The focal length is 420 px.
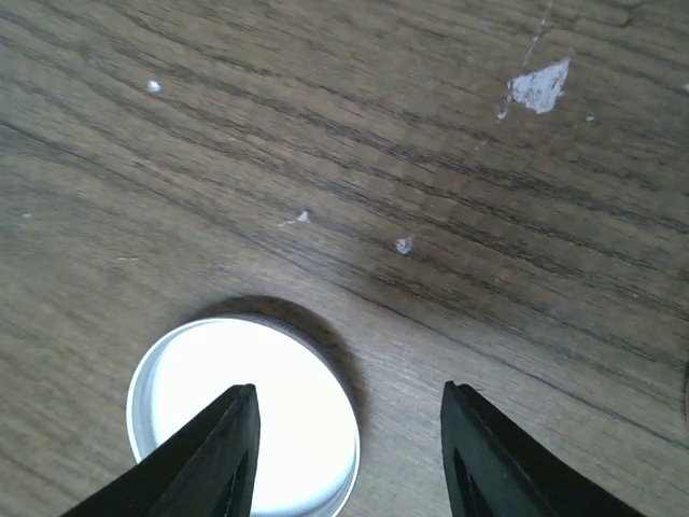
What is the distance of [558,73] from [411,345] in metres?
0.092

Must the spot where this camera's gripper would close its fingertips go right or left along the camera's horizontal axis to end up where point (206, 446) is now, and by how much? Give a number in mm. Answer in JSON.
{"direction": "left", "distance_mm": 23}

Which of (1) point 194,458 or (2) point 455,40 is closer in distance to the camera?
(1) point 194,458

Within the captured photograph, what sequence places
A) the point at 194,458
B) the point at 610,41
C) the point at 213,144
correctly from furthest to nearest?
the point at 213,144
the point at 610,41
the point at 194,458

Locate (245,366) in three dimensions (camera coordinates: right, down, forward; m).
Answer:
(-0.034, 0.038, 0.146)

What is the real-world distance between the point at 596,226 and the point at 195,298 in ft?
0.437

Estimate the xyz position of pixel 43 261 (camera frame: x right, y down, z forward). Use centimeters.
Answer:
(-11.7, 0.1, 16.2)

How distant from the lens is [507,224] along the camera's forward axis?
0.415ft

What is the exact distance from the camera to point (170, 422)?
0.157m

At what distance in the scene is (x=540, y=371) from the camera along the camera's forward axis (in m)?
0.131

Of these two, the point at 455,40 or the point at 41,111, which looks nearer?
the point at 455,40

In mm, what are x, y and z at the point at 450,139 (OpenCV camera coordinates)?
(32, -36, 126)

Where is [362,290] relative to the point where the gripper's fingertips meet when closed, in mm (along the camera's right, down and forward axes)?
(5, -24, 44)

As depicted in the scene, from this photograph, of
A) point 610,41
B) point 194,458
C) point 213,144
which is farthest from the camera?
point 213,144

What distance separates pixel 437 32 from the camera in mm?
122

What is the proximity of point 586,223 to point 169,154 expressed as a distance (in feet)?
0.445

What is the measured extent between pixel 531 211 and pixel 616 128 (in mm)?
32

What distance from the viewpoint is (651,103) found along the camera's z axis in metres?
0.114

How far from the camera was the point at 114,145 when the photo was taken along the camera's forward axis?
14.8 cm

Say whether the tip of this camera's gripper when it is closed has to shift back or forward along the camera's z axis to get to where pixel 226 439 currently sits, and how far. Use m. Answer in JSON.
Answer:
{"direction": "back", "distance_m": 0.022}

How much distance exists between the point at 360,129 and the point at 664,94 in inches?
3.32

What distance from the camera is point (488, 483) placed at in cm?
6.8

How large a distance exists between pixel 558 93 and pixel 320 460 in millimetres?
139

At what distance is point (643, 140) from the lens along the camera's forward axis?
4.56 inches

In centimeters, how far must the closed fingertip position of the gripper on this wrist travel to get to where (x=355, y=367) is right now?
4.9

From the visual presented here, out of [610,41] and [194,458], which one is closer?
[194,458]

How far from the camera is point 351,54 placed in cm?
12.8
